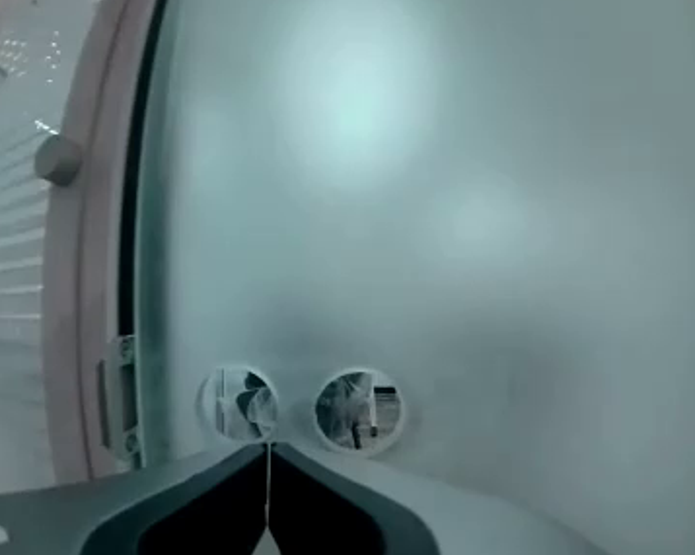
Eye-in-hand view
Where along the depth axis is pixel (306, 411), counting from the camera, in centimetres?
13.3 centimetres
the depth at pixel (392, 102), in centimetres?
15.3 centimetres
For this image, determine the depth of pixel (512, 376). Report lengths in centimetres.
13.9 centimetres
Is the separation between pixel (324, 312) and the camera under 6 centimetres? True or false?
false
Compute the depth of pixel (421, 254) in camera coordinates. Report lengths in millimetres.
145 millimetres
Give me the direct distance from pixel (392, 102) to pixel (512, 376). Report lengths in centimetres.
15.4 centimetres
